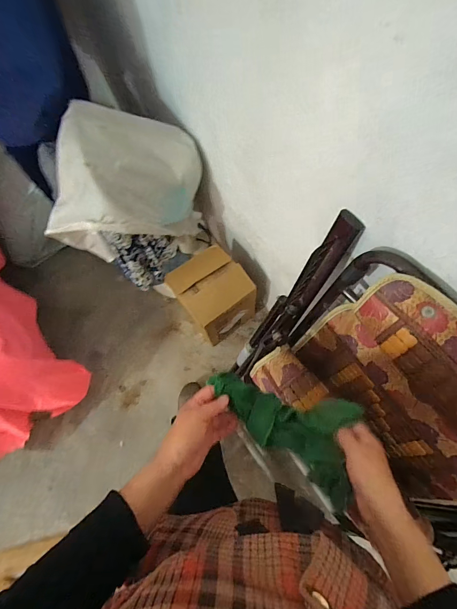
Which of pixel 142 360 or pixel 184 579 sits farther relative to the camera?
pixel 142 360

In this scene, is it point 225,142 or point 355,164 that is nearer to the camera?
point 355,164

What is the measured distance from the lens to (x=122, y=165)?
800mm

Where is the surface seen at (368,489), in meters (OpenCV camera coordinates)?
(0.164, 0.215, 0.376)

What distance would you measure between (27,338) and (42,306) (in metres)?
0.498

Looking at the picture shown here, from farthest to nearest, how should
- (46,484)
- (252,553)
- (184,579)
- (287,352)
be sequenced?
(46,484), (287,352), (252,553), (184,579)

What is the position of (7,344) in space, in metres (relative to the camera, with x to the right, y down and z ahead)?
(-0.649, 0.119, 0.948)

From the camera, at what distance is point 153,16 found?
0.707m

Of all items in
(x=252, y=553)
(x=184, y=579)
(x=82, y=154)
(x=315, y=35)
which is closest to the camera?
(x=184, y=579)

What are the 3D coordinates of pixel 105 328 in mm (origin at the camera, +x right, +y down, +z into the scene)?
(-540, 107, 1414)

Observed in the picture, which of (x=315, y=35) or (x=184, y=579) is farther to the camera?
(x=315, y=35)

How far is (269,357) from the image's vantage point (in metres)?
0.664

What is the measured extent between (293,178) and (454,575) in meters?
1.330

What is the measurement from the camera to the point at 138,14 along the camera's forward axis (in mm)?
757

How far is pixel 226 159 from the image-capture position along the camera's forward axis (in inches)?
33.35

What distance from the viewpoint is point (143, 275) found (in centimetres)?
104.0

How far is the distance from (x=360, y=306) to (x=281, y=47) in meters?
0.406

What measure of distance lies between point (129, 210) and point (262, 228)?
36.5 centimetres

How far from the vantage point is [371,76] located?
0.379 metres

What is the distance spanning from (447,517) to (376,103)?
2.331 feet

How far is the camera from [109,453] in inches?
48.88

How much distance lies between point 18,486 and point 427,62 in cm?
158.3

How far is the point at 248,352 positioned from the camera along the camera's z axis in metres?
0.938
